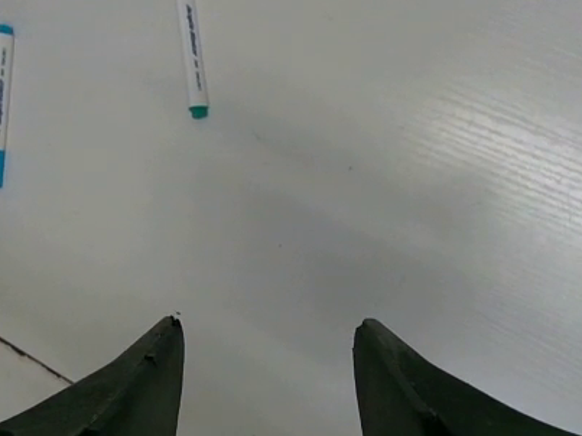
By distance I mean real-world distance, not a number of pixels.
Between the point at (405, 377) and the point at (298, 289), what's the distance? 10.8 inches
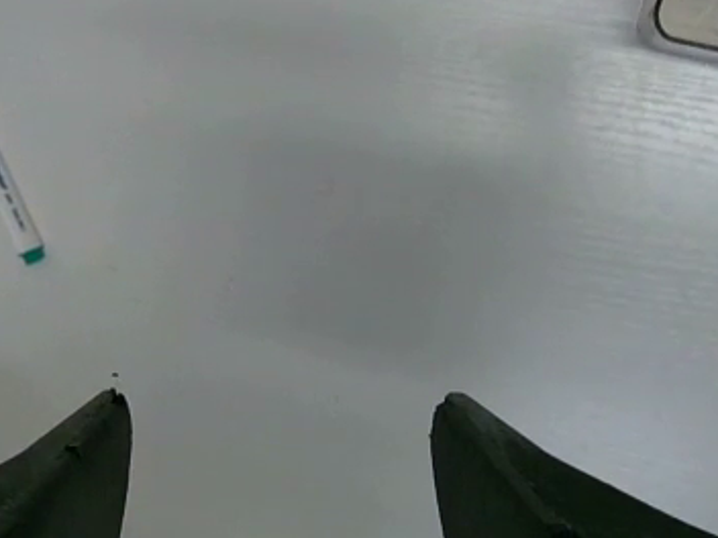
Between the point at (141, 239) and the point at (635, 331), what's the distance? 9.2 inches
